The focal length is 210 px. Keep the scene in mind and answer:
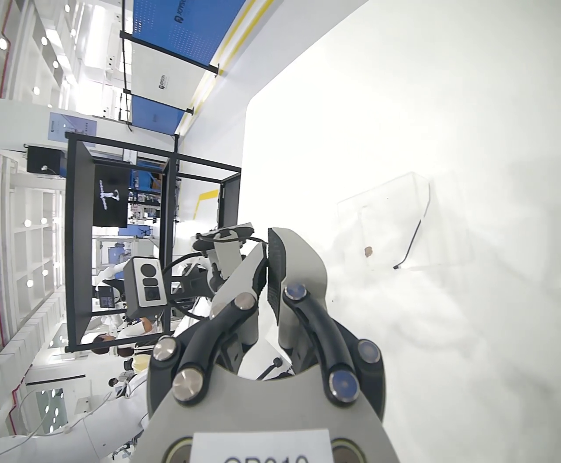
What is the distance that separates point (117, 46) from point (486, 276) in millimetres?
5226

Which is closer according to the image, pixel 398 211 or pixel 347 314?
pixel 398 211

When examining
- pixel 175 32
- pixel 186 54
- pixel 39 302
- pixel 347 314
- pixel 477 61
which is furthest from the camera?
pixel 39 302

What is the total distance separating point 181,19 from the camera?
1951 millimetres

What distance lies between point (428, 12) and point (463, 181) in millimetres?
208

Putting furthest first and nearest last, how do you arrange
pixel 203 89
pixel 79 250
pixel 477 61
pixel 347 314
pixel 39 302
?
1. pixel 39 302
2. pixel 203 89
3. pixel 79 250
4. pixel 347 314
5. pixel 477 61

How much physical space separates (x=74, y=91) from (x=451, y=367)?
5878mm

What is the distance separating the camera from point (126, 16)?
6.053ft

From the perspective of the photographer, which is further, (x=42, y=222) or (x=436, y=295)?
(x=42, y=222)

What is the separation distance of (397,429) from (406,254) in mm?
202

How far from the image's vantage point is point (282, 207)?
1.461 ft

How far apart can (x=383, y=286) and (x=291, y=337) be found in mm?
214

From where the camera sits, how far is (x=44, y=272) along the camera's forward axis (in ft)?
12.824

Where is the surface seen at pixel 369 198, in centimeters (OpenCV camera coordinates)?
(12.6, -4.1, 27.8)

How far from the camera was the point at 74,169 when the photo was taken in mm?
678

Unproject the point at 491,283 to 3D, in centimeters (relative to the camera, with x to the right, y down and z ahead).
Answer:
(19.0, 4.5, 17.2)

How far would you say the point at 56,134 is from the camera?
2.410m

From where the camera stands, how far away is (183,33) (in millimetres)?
2108

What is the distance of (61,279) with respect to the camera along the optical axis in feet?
13.476

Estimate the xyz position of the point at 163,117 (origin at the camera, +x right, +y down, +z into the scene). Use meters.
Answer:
(-1.878, -1.923, 3.538)

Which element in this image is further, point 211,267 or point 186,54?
point 186,54

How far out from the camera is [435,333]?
0.207 m

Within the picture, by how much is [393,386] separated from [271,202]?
0.373 m
